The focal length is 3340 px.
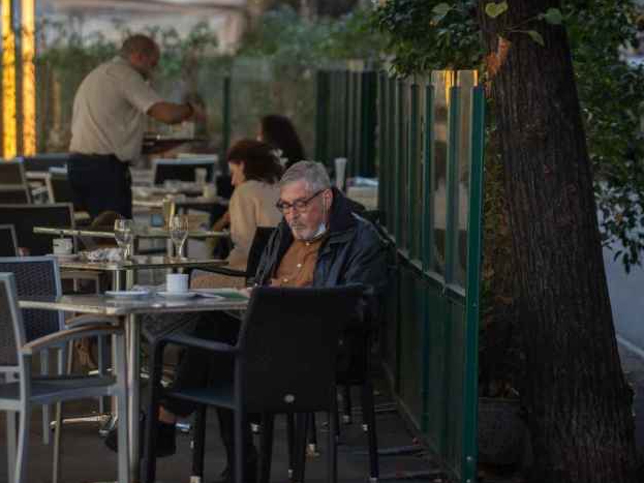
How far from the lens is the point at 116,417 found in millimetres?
14780

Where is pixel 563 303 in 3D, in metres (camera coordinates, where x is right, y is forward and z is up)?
(1.04, 14.34, -0.27)

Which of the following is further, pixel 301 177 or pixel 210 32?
pixel 210 32

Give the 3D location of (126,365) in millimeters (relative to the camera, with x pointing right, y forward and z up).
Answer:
(-776, 13267, -493)

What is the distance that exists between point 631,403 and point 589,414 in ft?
0.99

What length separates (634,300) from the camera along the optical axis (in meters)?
31.3

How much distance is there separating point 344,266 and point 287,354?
2.01 m

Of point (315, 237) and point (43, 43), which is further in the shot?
point (43, 43)

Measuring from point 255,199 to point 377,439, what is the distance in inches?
119

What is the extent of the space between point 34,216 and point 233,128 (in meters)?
16.7

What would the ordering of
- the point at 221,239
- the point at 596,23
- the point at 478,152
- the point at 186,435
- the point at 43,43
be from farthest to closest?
1. the point at 43,43
2. the point at 221,239
3. the point at 596,23
4. the point at 186,435
5. the point at 478,152

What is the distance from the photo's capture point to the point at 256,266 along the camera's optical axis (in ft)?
53.9

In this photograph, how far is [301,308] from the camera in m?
12.5

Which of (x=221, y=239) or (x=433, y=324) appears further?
(x=221, y=239)

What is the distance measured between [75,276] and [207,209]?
8716 millimetres

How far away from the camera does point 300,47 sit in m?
38.1

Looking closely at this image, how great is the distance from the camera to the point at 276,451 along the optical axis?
15784 mm

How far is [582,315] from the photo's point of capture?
14.4 meters

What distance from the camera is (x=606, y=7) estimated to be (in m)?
20.3

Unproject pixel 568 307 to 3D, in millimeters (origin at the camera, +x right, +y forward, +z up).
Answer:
(1053, 14345, -283)

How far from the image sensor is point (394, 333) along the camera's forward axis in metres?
18.2

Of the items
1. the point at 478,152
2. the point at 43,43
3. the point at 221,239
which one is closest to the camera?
the point at 478,152

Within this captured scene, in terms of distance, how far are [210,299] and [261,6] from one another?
92.5 ft
